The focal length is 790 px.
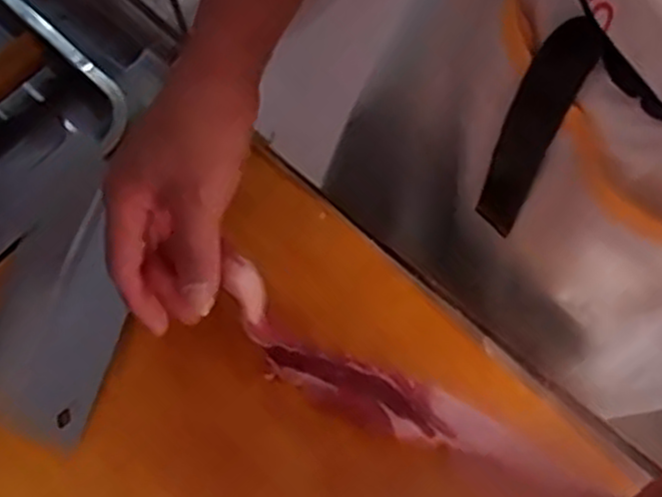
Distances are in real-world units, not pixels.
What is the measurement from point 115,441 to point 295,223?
0.193 m

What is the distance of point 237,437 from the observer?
1.672 ft

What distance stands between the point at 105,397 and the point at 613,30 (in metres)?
0.378

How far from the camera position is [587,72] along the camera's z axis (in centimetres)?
41.6

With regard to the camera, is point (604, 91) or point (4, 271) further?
point (4, 271)

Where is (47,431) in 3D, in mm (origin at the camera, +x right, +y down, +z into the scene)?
(-193, 125, 519)

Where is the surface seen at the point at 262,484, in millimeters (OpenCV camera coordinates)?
(-44, 152, 497)

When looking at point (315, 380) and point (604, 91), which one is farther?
point (315, 380)

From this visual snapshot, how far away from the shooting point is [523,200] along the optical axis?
0.526 m

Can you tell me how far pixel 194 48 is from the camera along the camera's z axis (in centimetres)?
43.6

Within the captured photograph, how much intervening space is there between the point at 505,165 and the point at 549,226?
0.169 feet

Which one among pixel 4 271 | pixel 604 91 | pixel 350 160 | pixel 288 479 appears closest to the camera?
pixel 604 91

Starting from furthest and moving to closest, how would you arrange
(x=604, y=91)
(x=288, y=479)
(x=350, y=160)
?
(x=350, y=160) > (x=288, y=479) > (x=604, y=91)

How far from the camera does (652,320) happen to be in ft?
1.895

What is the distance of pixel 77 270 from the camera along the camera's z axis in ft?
1.809

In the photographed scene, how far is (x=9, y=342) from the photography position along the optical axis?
1.771 ft

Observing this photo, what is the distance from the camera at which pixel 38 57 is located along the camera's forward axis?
1.984ft

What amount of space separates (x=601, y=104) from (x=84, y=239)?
0.354 metres

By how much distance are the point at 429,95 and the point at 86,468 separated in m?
0.383

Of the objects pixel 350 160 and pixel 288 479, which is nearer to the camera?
pixel 288 479

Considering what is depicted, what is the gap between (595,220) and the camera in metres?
0.497

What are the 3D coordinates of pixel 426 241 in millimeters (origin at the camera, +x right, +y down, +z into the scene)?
(92, -5, 779)

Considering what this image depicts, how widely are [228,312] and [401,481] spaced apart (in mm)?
160
